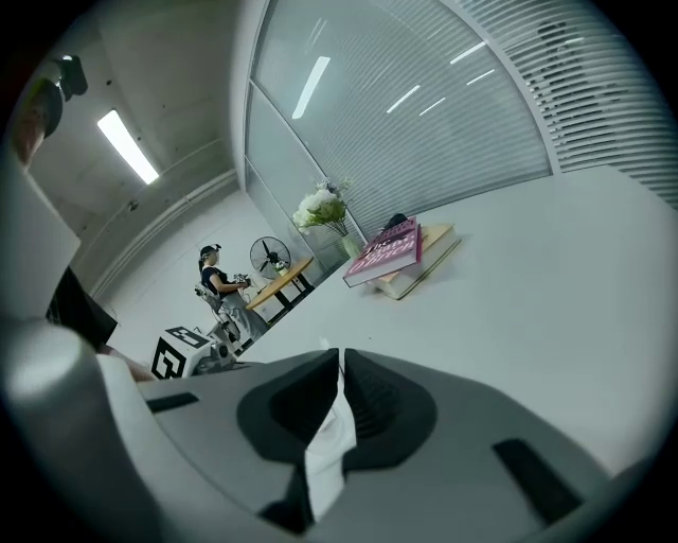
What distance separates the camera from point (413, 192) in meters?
0.693

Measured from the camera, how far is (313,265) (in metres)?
2.443

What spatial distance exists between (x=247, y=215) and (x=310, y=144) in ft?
8.270

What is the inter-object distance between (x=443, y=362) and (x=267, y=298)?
5.122 ft

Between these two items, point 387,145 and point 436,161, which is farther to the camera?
point 387,145

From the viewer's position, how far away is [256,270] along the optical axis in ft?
9.220

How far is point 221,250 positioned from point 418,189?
10.840ft

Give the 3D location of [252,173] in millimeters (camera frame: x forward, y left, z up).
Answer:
(1896, 1280, 1401)

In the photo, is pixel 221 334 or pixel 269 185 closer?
pixel 269 185

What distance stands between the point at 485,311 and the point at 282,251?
2.899 meters

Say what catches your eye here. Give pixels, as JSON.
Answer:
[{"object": "person", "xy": [217, 281]}]

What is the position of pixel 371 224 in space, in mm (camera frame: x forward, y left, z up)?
(1045, -193, 320)

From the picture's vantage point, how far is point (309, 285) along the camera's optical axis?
2070 mm

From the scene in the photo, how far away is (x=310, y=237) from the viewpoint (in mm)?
1858

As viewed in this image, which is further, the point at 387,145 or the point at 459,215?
the point at 387,145

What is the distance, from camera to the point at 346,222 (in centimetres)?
121.4

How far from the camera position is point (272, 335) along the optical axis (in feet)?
1.686

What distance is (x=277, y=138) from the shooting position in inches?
42.28
